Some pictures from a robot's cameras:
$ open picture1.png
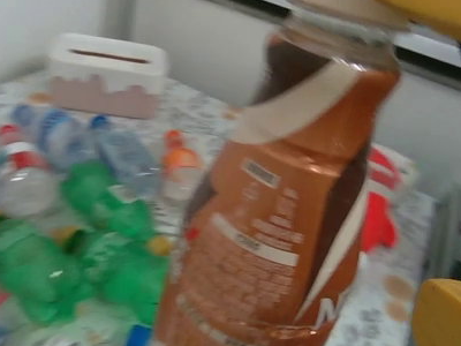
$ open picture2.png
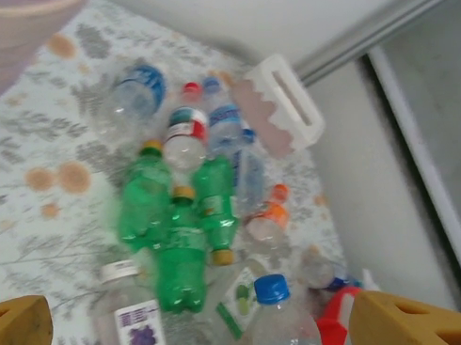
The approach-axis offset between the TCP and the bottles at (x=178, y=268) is 0.279 m.
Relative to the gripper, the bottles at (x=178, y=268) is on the left.
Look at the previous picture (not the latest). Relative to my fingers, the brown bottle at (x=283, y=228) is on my right.
